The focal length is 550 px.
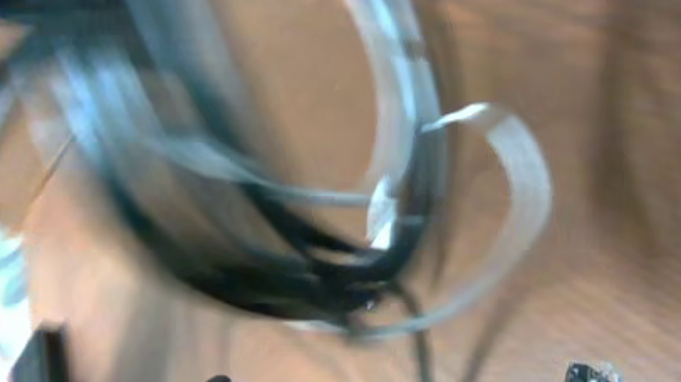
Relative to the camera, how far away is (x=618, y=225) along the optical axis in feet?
0.624

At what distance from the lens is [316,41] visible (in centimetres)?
41.9

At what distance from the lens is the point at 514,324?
0.204 m

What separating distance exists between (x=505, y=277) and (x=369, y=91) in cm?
16.6

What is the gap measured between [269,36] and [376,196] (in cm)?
24.8

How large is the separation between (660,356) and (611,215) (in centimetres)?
5.4

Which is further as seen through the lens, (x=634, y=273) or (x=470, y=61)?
(x=470, y=61)

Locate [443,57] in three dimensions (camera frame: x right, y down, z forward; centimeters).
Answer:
(5.8, -7.4, 30.3)

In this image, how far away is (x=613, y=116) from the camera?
0.211 m

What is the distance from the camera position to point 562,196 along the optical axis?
0.212 meters

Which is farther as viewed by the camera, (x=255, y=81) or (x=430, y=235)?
(x=255, y=81)

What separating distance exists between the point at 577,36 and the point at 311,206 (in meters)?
0.175

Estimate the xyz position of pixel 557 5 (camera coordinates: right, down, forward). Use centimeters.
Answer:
(10.4, -8.9, 25.8)

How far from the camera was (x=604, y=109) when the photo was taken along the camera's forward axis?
0.215 m

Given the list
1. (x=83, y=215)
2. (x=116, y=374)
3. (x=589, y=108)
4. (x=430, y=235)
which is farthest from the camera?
(x=83, y=215)

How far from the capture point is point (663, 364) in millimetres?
160

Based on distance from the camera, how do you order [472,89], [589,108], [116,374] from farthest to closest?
[116,374] → [472,89] → [589,108]

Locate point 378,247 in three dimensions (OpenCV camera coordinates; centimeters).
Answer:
(2.0, 2.9, 27.7)

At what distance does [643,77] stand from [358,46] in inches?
8.03

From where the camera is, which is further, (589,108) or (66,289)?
(66,289)

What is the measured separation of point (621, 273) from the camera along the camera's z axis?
0.182 m

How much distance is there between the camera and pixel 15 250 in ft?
2.921

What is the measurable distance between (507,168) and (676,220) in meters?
0.077
